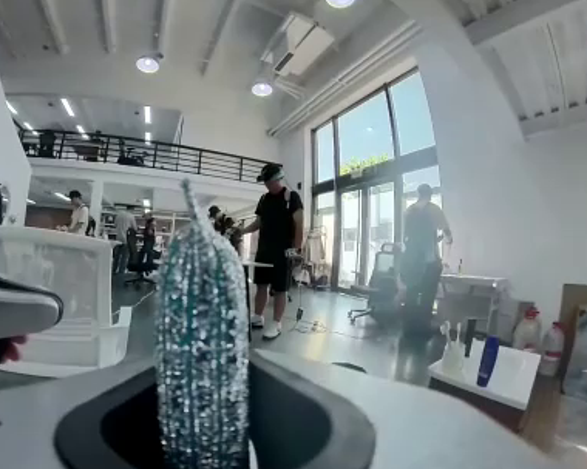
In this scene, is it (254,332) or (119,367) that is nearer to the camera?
(119,367)

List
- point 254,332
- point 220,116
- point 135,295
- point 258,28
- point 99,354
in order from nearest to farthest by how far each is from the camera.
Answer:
point 99,354, point 254,332, point 135,295, point 258,28, point 220,116

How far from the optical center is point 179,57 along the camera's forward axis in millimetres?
4387

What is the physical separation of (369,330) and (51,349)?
10.092 ft

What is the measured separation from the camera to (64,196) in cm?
377.3

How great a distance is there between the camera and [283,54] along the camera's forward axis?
3.97 m

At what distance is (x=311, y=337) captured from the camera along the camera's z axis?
2.48 metres

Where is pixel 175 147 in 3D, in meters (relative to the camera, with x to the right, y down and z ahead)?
(-2.859, -2.256, 5.064)

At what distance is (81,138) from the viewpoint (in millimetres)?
3912

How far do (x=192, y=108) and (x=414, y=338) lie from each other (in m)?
6.34

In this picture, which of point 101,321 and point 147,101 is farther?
point 147,101

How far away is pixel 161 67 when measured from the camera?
13.960ft

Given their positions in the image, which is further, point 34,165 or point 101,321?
point 34,165

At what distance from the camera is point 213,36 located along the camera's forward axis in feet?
13.26

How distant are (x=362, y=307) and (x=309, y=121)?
175.64 inches

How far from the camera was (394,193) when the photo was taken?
14.133ft

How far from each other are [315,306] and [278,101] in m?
5.62

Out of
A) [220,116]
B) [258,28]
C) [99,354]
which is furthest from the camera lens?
[220,116]

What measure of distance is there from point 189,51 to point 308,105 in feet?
10.41

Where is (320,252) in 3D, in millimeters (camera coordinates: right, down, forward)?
(624, 404, 5476)

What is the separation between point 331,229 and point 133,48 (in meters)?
6.48

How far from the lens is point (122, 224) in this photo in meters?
3.84

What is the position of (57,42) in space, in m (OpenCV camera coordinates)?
(-4.702, -4.433, 2.389)
